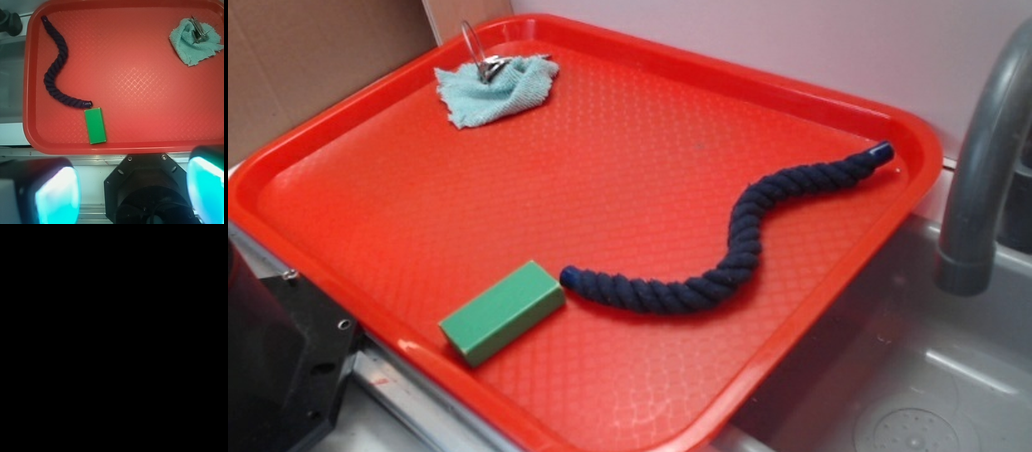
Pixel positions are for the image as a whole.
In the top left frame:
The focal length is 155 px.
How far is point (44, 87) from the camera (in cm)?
28.2
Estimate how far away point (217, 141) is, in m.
0.28
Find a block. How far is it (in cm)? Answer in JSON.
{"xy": [95, 125], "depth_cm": 27.0}
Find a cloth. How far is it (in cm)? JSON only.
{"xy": [194, 44], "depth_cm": 28.1}
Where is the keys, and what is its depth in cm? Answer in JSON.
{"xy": [198, 31], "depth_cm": 28.1}
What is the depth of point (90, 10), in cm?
29.4
